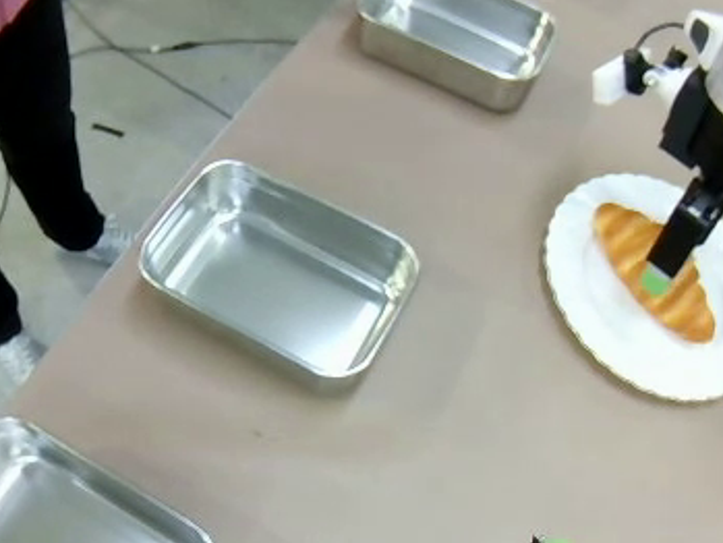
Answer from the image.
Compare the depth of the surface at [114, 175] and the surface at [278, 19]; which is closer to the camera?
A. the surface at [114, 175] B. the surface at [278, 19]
A
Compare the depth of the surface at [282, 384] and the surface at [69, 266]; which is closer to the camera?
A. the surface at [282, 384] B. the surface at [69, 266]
A
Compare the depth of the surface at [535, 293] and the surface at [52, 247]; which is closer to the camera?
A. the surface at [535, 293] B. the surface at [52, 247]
A
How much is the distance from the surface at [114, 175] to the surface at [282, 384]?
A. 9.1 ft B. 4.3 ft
B
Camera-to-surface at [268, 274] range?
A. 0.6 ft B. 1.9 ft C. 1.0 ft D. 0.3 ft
B
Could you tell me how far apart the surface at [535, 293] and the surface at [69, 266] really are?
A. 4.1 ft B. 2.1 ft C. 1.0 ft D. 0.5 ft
A
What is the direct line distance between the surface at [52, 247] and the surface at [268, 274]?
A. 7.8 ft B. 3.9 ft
B
